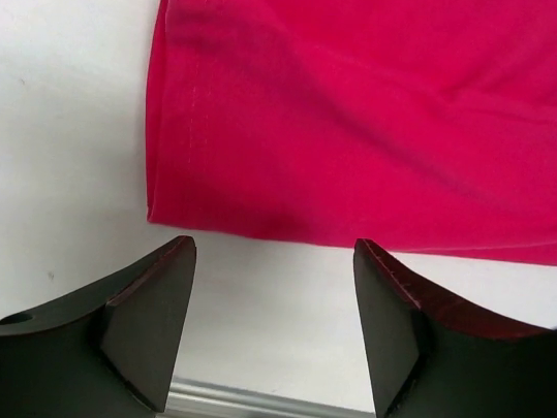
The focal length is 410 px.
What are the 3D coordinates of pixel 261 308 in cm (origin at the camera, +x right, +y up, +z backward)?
(-0.9, -5.4, -22.1)

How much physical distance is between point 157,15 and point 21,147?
0.079 m

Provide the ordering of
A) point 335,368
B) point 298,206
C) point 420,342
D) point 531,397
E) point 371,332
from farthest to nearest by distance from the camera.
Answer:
1. point 335,368
2. point 298,206
3. point 371,332
4. point 420,342
5. point 531,397

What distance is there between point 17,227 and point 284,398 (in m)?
0.176

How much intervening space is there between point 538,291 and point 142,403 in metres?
0.250

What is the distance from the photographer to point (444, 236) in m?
0.220

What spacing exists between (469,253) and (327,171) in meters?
0.103

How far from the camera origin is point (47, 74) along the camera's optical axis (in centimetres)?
15.9

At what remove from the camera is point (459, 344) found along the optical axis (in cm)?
5.7

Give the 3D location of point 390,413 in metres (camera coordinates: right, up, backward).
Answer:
(0.027, -0.049, -0.098)

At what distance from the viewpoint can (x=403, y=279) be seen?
0.329ft

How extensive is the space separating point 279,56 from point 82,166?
9.7cm

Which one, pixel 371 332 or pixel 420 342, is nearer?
pixel 420 342

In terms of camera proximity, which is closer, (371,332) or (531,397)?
(531,397)

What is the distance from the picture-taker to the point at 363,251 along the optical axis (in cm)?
13.1

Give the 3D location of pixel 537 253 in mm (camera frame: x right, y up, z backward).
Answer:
(155, -26, -237)

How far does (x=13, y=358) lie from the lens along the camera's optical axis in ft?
0.181

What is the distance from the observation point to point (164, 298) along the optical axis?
0.384 ft

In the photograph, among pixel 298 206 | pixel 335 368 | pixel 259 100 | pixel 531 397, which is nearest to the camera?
pixel 531 397

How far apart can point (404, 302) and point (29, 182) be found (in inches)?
6.45

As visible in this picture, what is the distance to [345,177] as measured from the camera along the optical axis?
19.7 cm

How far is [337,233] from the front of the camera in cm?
21.0

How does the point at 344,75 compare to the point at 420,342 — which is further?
the point at 344,75
